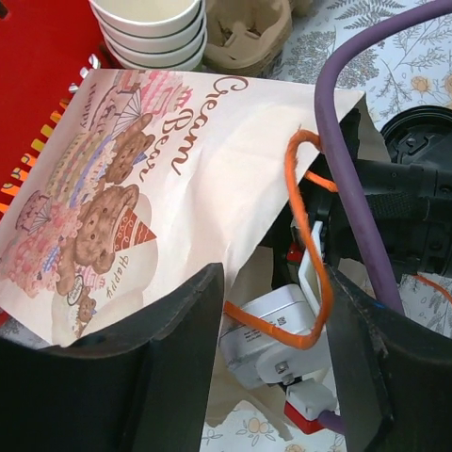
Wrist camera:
Q1. Horizontal alignment with the printed paper bag at [154, 183] requires moving which way, left or right? Reply in plain English.
A1. It's left for the printed paper bag at [154, 183].

Q2. remaining end effector advance to the printed paper bag at [154, 183]? Give it in metres. Reply in plain English.
A2. About 0.084 m.

